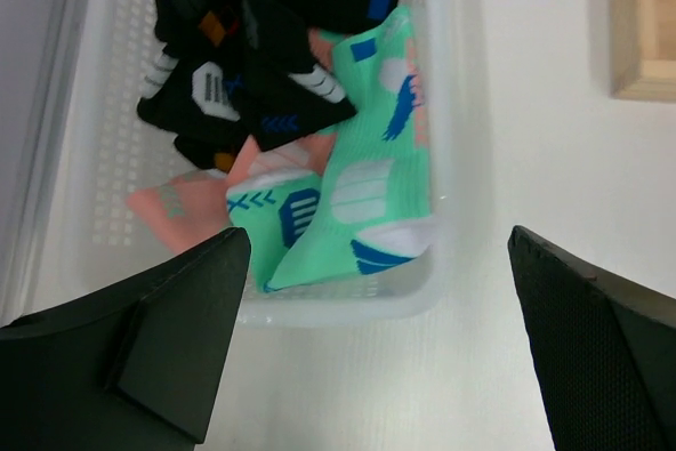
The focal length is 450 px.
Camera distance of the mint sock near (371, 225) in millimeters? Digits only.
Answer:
279
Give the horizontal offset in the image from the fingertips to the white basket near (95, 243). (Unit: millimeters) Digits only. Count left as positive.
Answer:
197
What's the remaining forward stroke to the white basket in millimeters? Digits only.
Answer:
84
